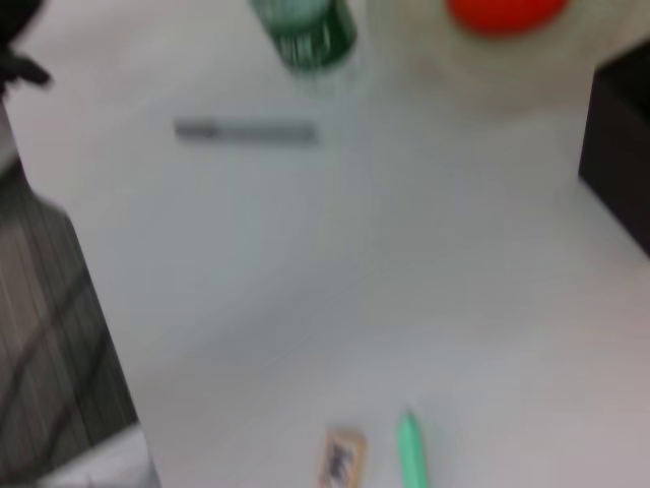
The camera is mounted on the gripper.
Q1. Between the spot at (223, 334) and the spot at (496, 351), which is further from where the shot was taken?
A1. the spot at (223, 334)

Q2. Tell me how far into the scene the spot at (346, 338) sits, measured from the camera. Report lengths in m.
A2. 0.384 meters

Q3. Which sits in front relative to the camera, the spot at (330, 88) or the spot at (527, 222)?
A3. the spot at (527, 222)

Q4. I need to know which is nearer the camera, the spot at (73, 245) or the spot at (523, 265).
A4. the spot at (523, 265)

